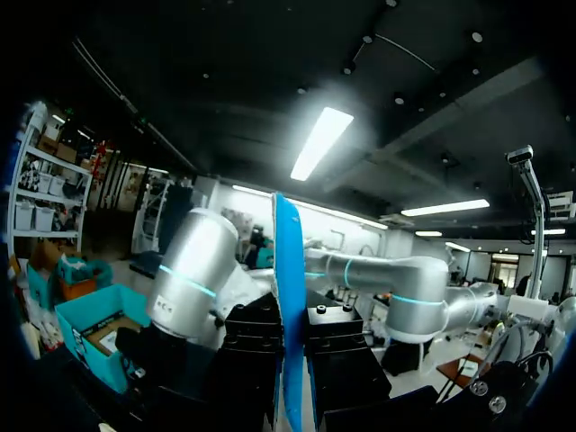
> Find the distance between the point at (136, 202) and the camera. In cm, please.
The depth is 300.9 centimeters.
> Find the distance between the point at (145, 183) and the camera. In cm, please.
The depth is 324.5 centimeters.
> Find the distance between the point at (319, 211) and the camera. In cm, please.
The depth is 500.4 centimeters.
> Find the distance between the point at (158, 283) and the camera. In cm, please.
The depth is 19.3 centimeters.
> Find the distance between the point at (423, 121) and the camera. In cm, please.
The depth is 136.3 centimeters.
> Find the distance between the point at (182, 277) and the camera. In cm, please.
The depth is 20.2 centimeters.
